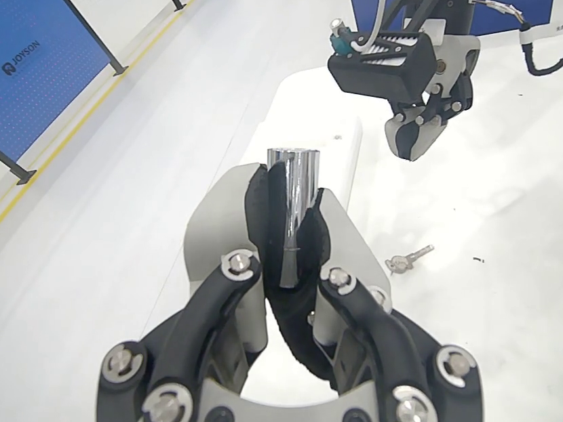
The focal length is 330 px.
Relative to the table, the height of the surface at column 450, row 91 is 8.0 inches.
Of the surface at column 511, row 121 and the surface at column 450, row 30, the surface at column 450, row 30 is higher.
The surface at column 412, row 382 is 12.2 inches above the table.
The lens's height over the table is 15.2 inches.
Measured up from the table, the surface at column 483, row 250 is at 0.0 inches.
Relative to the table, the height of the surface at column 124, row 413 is 12.8 inches.
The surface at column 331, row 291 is 12.2 inches above the table.
